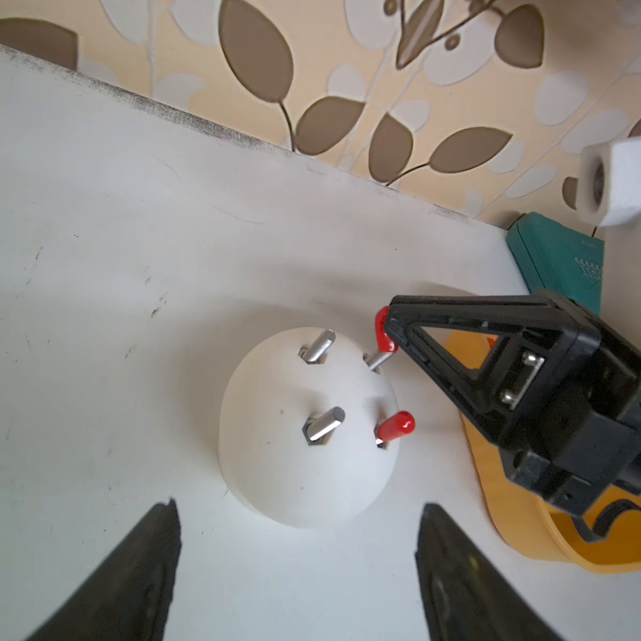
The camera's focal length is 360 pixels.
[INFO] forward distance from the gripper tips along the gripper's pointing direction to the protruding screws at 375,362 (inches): 4.6
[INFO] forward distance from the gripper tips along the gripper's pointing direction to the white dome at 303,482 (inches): 2.7
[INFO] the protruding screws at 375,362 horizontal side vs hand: right
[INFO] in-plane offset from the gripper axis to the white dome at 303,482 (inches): right: 0.1; down: 2.6
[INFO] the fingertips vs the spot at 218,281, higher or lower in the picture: lower
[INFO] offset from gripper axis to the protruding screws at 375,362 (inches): right: 1.8; down: 1.2
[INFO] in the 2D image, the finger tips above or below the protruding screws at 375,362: below
